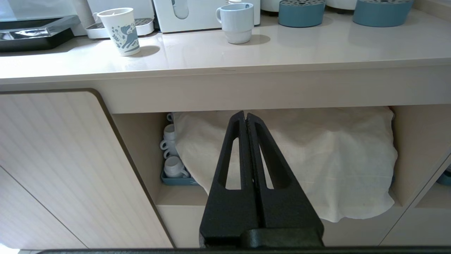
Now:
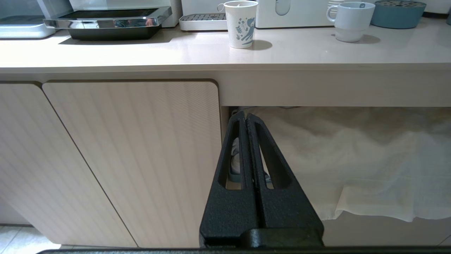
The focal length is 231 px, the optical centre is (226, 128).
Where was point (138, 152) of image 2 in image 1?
[50, 160]
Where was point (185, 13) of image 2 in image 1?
[96, 21]
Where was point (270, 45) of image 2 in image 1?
[156, 51]
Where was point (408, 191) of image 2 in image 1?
[333, 191]
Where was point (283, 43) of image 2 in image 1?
[172, 48]
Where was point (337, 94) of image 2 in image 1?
[216, 98]
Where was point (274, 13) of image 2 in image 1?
[174, 17]
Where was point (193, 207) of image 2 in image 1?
[124, 211]
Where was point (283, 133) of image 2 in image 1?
[207, 136]
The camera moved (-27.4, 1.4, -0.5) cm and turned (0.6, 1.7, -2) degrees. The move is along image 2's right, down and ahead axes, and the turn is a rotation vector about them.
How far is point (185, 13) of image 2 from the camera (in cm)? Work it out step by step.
In image 1: (96, 21)
Lens distortion: small
Without the rotation = (96, 21) rotated by (-0.6, -1.7, 2) degrees = (91, 17)
Parallax in x = 91 - 185 = -94 px
Pixels from centre = 91 - 226 = -135 px
Depth = (focal length * move right - pixels from centre * move ahead) / parallax = (231 * (-27.4) - (-135) * (-0.5)) / (-94) = (-6329.4 - 67.5) / (-94) = -6396.9 / (-94) = 68.1 cm
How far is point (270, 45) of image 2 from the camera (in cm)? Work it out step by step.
In image 1: (156, 51)
Lens distortion: small
Without the rotation = (156, 51) rotated by (-0.6, -1.7, 2) degrees = (151, 50)
Parallax in x = 151 - 270 = -119 px
Pixels from centre = 151 - 226 = -75 px
Depth = (focal length * move right - pixels from centre * move ahead) / parallax = (231 * (-27.4) - (-75) * (-0.5)) / (-119) = (-6329.4 - 37.5) / (-119) = -6366.9 / (-119) = 53.5 cm
